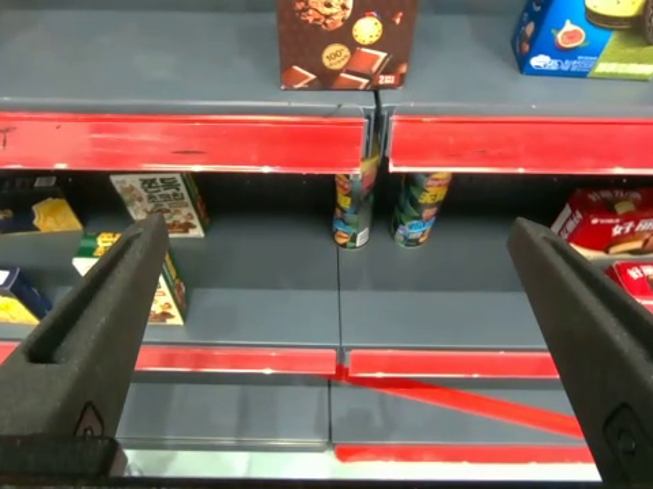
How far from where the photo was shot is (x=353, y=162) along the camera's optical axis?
13.77 inches

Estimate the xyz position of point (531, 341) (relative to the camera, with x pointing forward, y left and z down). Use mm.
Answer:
(624, -282, 135)

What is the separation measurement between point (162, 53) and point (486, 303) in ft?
1.757

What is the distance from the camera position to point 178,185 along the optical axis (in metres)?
0.640

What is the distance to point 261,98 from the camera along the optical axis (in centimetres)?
32.3

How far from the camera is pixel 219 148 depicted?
0.341 metres

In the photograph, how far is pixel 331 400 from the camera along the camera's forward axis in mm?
963

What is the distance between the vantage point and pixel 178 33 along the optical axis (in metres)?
0.366

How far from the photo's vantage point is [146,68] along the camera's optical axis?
33.7 cm

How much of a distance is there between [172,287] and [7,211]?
0.342 meters

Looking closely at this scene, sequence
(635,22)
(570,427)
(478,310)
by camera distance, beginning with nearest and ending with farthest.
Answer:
(635,22)
(478,310)
(570,427)

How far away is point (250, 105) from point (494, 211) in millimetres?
562

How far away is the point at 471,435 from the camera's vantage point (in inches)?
36.47

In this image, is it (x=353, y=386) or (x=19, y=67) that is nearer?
(x=19, y=67)

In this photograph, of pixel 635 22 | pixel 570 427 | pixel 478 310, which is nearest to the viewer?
pixel 635 22

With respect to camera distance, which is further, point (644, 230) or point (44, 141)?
point (644, 230)

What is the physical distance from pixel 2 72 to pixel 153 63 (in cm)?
11.4

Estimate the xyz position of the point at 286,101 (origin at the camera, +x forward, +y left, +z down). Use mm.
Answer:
(323, 30, -105)

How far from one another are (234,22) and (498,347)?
518 mm

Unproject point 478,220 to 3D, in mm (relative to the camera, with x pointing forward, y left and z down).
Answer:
(752, -252, -40)

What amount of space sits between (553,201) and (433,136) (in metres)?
0.539

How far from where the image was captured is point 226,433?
92.3 centimetres

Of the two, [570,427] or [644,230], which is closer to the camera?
[644,230]
